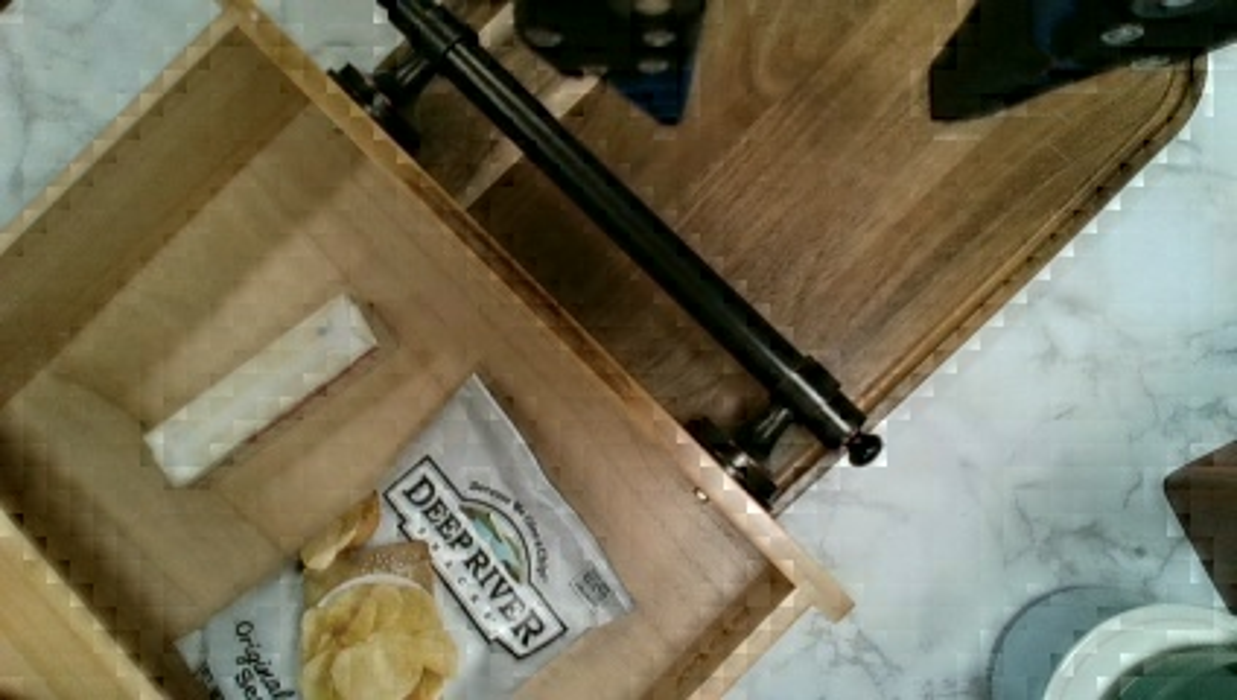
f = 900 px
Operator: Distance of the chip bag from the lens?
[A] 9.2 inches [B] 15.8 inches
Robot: B
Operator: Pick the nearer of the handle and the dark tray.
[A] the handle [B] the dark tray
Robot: A
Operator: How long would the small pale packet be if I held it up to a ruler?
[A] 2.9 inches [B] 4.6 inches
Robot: B
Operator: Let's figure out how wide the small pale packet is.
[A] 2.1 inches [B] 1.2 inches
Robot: B
